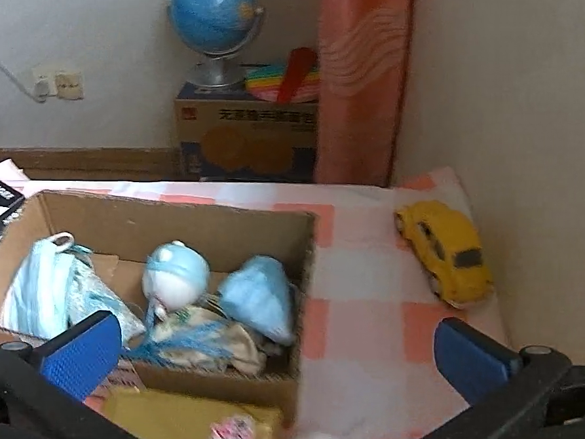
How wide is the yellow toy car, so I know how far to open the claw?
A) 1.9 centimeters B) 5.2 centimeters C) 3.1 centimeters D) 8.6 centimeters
B)
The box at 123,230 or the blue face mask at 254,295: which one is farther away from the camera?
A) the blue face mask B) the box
B)
